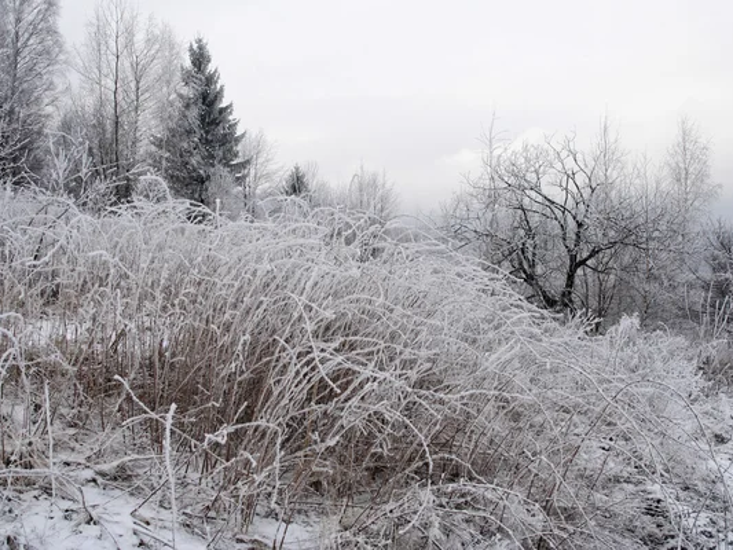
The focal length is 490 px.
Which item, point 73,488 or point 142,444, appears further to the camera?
point 142,444

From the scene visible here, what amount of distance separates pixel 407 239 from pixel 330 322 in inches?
43.6

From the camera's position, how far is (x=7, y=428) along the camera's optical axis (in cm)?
154

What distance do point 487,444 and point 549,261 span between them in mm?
11663

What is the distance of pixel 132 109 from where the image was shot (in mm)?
23764

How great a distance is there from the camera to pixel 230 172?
24032 mm

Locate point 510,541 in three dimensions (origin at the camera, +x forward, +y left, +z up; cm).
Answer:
(175, -51, -95)

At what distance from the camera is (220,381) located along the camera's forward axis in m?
1.79

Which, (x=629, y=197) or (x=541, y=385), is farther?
(x=629, y=197)

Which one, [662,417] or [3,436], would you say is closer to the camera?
[3,436]

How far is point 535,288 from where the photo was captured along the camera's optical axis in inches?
445

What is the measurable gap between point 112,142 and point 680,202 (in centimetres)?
2688

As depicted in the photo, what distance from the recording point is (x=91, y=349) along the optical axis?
6.49 ft

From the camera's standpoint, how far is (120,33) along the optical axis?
22842 mm

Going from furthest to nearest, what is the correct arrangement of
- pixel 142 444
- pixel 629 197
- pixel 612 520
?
1. pixel 629 197
2. pixel 612 520
3. pixel 142 444

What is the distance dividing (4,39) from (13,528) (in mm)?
23662

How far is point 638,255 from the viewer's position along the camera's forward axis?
636 inches

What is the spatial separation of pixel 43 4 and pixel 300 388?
24583 mm

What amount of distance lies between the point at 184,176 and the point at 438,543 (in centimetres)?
2354

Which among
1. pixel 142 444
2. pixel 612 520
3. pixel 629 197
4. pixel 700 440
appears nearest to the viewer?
pixel 142 444

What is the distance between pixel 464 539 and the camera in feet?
5.52

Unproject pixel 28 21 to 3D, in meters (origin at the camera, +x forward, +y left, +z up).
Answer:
(19.39, 13.43, 10.07)

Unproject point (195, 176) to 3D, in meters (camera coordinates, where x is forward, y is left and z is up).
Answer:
(22.74, 7.92, 4.56)
